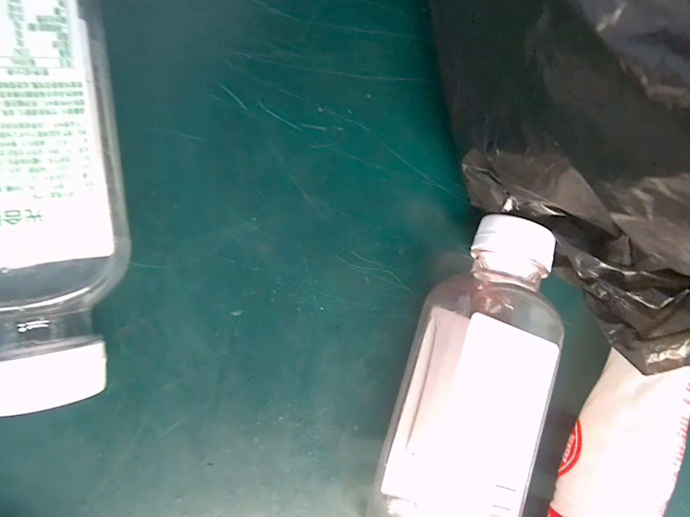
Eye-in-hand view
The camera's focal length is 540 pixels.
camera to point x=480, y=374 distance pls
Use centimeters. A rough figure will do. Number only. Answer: 24
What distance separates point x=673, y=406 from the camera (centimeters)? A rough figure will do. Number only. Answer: 26
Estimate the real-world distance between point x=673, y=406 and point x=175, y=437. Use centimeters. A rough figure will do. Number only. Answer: 24
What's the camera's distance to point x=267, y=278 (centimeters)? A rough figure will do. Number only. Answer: 26
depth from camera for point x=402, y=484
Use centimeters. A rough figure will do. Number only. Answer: 25
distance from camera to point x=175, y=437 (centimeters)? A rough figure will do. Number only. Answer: 24
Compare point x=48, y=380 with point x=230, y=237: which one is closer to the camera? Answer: point x=48, y=380
